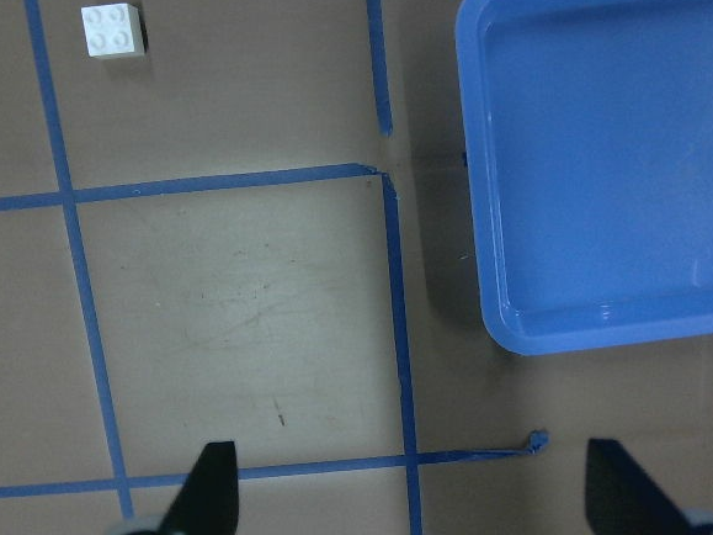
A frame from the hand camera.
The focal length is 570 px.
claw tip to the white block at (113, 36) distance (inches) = 13.9
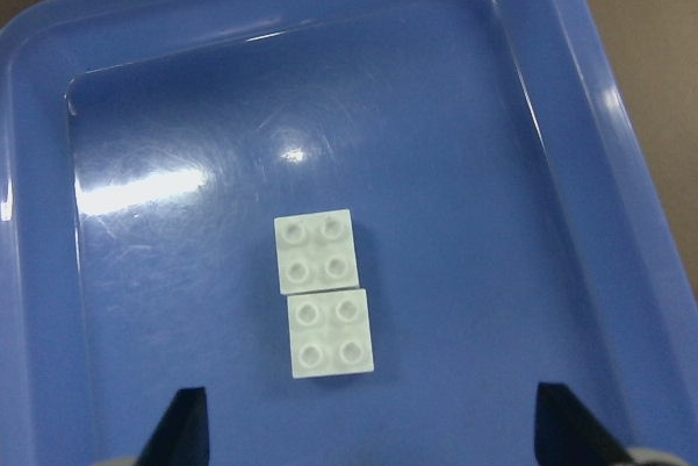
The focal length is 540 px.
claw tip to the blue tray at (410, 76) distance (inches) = 6.2
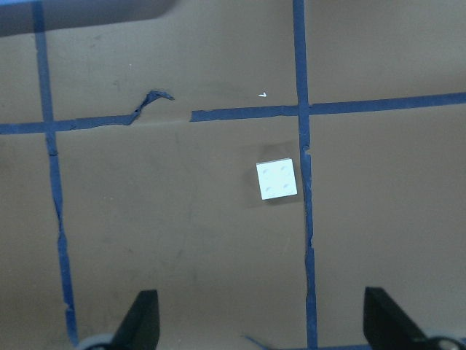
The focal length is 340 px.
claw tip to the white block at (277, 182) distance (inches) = 6.4
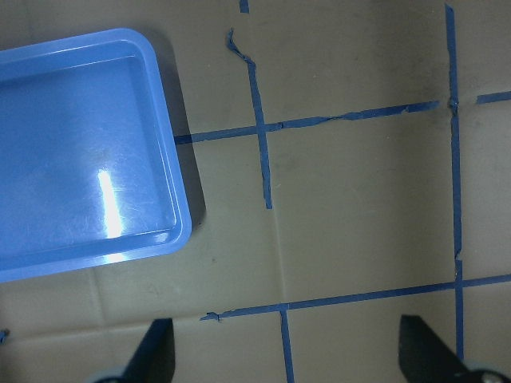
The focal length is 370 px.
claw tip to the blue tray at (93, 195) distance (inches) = 15.1
